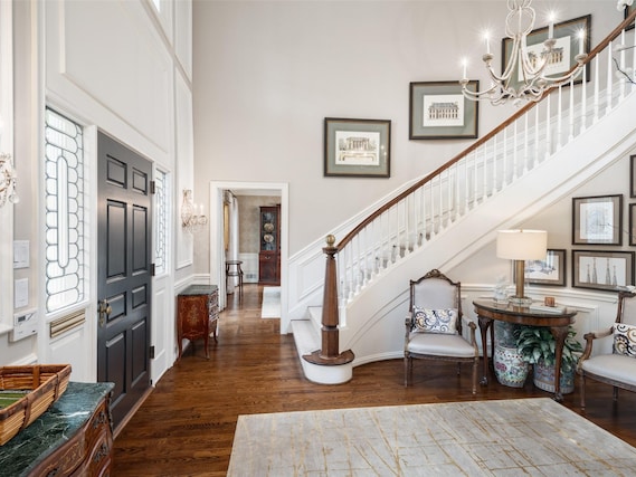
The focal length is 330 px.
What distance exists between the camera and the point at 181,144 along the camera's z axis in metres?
4.15

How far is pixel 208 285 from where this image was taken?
4.35 meters

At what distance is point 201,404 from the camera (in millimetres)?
2819

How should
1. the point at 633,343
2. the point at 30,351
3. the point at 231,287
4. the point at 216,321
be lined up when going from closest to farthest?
1. the point at 30,351
2. the point at 633,343
3. the point at 216,321
4. the point at 231,287

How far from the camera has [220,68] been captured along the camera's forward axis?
4.75 m

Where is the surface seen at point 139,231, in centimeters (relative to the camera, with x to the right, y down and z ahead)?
(-151, -6, 286)

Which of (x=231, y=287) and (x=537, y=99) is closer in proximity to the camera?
(x=537, y=99)

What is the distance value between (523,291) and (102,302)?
3.74m

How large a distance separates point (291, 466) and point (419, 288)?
2089 mm

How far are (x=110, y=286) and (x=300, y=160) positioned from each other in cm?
312

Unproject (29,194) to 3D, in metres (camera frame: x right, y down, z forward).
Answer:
(-1.36, -0.20, 1.61)

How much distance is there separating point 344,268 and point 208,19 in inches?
158

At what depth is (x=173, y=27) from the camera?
375 cm

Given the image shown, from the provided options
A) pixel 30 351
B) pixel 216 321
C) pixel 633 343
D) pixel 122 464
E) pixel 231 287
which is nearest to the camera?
pixel 30 351

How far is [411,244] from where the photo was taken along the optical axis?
4.18 meters

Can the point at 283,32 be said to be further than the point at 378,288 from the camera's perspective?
Yes

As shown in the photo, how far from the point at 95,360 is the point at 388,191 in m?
3.96

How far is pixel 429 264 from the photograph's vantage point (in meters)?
3.72

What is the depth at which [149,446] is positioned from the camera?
2286 millimetres

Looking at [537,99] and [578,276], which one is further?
[578,276]

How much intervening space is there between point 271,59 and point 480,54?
10.0 ft

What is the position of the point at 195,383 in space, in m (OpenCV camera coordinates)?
(-1.17, 1.39, 3.22)

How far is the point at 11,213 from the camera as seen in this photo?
1.49 meters
